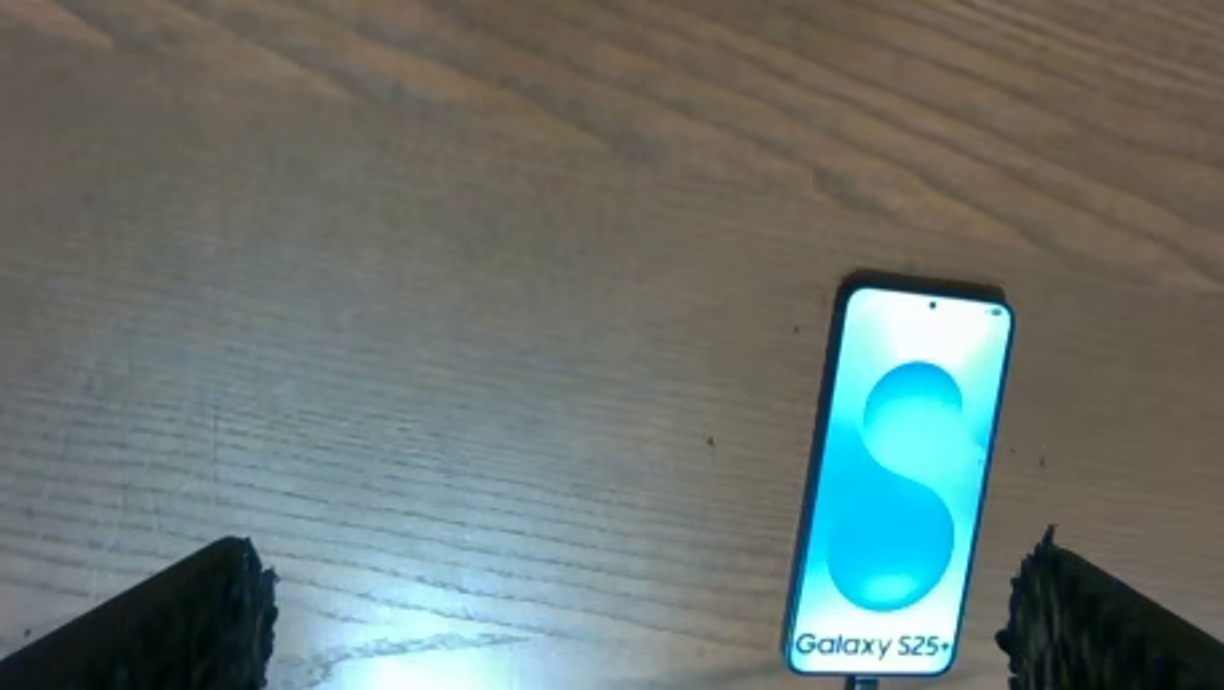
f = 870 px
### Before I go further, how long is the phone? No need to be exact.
Around 16 centimetres

